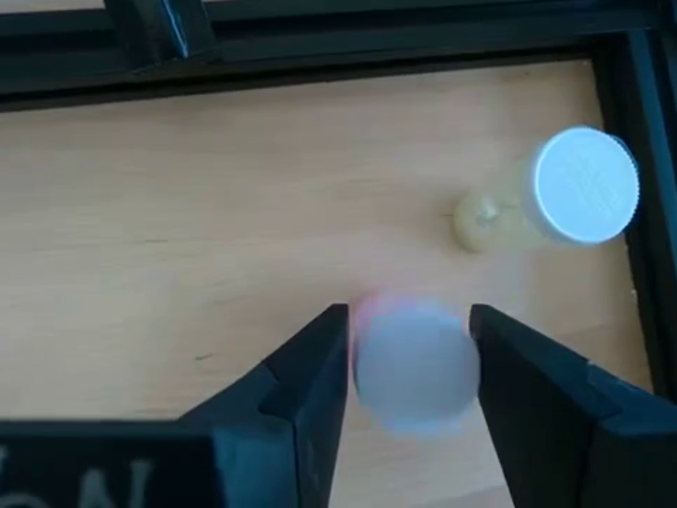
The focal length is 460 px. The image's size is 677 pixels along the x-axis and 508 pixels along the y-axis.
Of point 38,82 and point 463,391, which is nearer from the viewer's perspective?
point 463,391

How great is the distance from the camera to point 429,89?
166 millimetres

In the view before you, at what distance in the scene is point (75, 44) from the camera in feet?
0.49

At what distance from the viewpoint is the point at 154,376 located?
5.85 inches

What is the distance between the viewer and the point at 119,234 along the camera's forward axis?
6.00 inches

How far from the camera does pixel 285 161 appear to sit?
6.27 inches

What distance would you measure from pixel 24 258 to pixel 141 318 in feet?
0.13

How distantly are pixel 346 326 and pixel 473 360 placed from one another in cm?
2.8

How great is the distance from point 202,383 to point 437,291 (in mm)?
84

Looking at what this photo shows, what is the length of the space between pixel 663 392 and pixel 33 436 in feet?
0.61

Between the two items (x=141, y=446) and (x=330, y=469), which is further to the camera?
(x=330, y=469)

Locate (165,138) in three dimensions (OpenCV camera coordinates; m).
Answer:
(-0.057, -0.038, 0.157)

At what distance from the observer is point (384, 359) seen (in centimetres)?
9.5

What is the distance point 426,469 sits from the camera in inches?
5.99

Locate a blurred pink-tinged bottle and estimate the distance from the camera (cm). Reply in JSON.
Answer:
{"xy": [411, 370], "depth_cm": 9.5}

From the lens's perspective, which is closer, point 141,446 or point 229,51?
point 141,446

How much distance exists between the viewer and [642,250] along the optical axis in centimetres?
15.7

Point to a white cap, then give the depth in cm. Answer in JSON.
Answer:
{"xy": [583, 186], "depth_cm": 9.9}

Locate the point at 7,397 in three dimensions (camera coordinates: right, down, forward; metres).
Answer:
(-0.100, 0.043, 0.145)
